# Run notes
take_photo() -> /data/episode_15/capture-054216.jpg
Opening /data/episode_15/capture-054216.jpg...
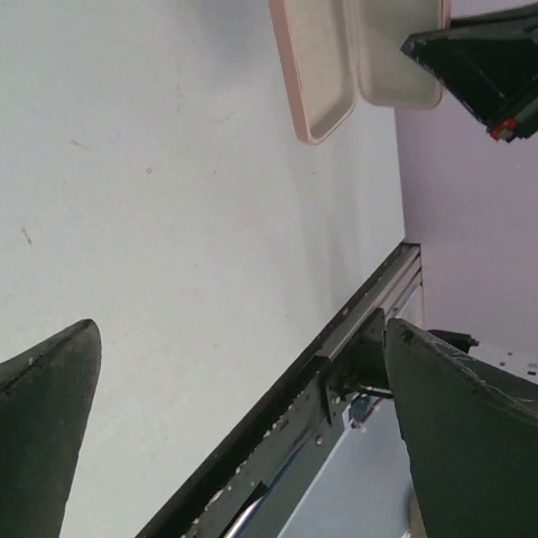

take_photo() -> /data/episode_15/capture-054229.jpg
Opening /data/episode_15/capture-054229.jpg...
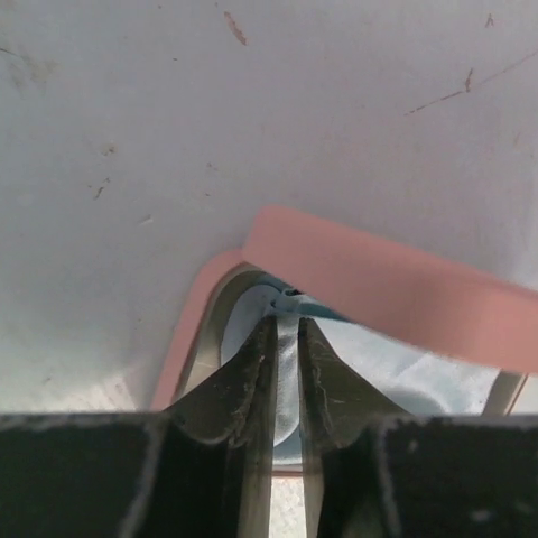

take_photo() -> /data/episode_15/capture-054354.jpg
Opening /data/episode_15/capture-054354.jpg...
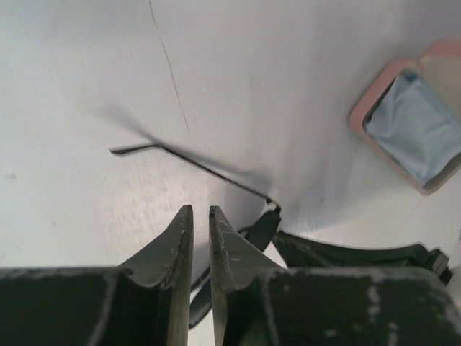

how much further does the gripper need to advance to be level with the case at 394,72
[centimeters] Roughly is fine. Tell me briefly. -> 14 cm along the approach axis.
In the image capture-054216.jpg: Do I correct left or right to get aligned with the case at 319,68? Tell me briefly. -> Right!
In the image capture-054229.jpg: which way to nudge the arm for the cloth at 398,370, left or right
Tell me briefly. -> Should be right.
